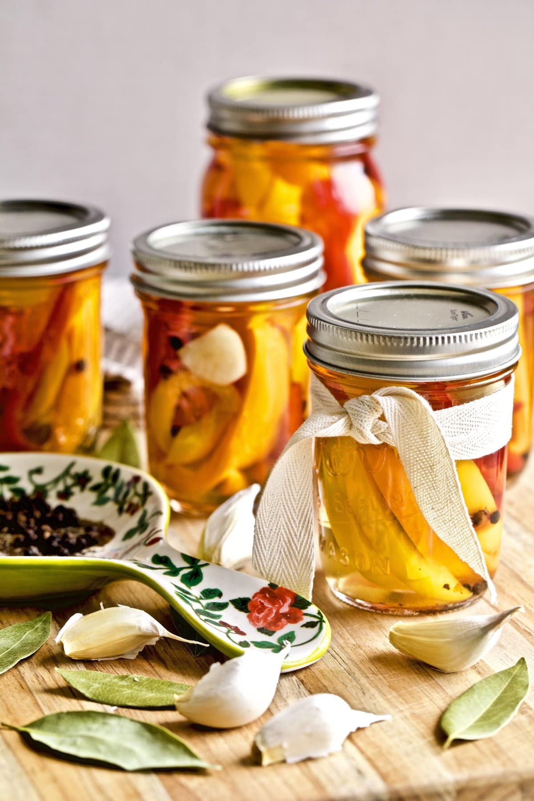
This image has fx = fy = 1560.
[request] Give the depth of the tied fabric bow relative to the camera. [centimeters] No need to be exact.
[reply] 49 centimeters.
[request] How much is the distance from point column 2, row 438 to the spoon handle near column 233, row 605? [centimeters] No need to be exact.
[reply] It's about 16 centimeters.
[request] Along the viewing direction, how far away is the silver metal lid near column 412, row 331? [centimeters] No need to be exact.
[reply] It's 50 centimeters away.
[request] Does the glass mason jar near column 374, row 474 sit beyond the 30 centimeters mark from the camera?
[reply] Yes
